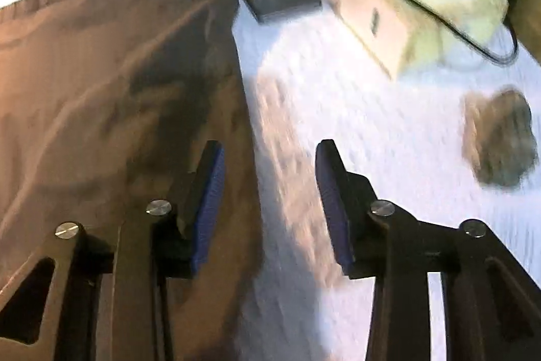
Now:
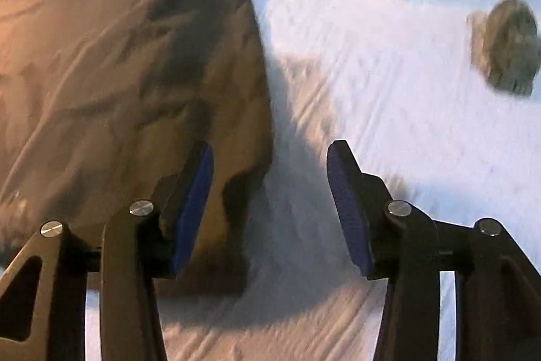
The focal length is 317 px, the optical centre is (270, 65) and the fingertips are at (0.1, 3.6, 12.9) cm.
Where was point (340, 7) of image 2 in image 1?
[334, 86]
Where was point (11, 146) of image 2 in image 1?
out of view
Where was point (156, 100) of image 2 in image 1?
[143, 189]
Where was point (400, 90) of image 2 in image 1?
[391, 187]
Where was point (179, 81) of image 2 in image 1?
[166, 168]
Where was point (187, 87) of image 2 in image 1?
[175, 176]
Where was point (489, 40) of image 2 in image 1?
[483, 132]
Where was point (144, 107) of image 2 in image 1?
[131, 196]
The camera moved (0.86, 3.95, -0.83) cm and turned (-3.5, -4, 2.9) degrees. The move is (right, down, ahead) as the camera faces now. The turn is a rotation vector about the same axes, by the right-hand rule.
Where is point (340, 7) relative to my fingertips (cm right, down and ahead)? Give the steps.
Same point in image 1: (334, 86)
Lens distortion: small
With the camera's turn undone = (334, 86) rotated by (3.5, 4, -2.9) degrees = (358, 63)
Parallax in y = 63 - 7 = 56 px
Pixels from centre = 63 - 65 = -2 px
Depth = (focal length · move down - pixels from centre · move ahead) / parallax = (317 · 3.95 - (-2) · (-0.83)) / 56 = (1252.15 - 1.66) / 56 = 1250.49 / 56 = 22.3 cm
Right of the camera = (x - centre x) · depth / focal length = (340 - 270) · 22.3 / 317 = 4.9 cm
Down from the camera = (y - centre y) · depth / focal length = (7 - 65) · 22.3 / 317 = -4.1 cm
From the fingertips = (right, down, depth) - fingertips = (4.9, -4.1, 22.3) - (0.1, 3.6, 12.9) = (4.8, -7.7, 9.4) cm
Would closing now pinch that exact spot? no
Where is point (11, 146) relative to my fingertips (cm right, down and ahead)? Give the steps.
Same point in image 1: out of view, so can't triangulate
Depth by eye ≈ 16.0 cm
Right of the camera ≈ -18.1 cm
Down from the camera ≈ 5.7 cm
From the fingertips = (right, down, depth) - fingertips = (-18.1, 5.7, 16.0) - (0.1, 3.6, 12.9) = (-18.2, 2.1, 3.1) cm
Would closing now pinch that exact spot? no
